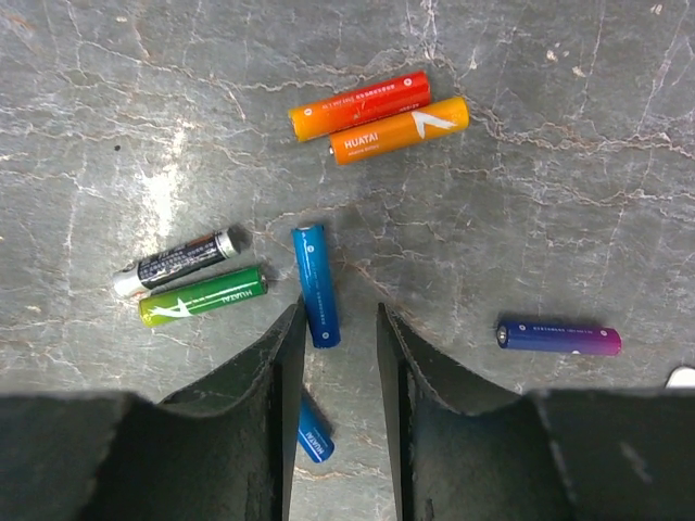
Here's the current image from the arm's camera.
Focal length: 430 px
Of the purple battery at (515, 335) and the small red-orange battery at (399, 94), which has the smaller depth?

small red-orange battery

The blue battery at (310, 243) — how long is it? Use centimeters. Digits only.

4.2

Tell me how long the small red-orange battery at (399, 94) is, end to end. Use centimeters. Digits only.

4.2

